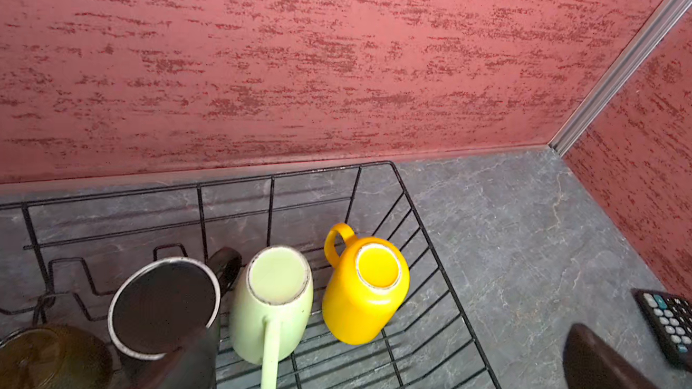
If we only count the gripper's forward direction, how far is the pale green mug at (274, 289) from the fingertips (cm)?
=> 16.9 cm.
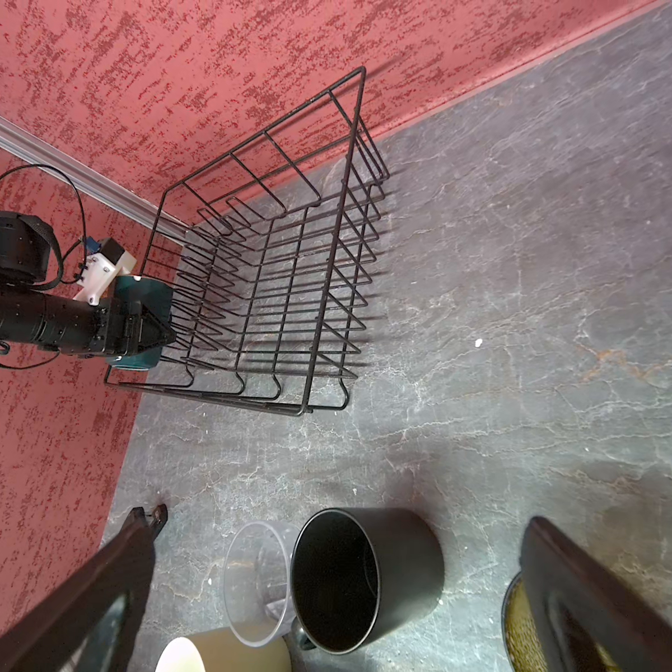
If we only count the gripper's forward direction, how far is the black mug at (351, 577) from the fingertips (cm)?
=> 14.0 cm.
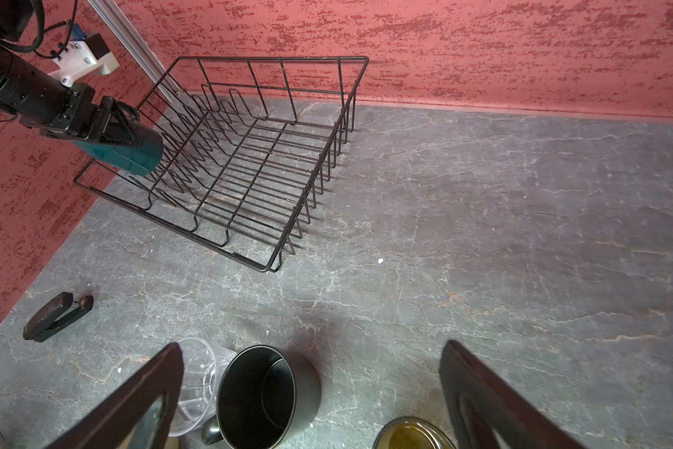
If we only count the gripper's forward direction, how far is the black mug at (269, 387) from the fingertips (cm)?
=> 13.8 cm.
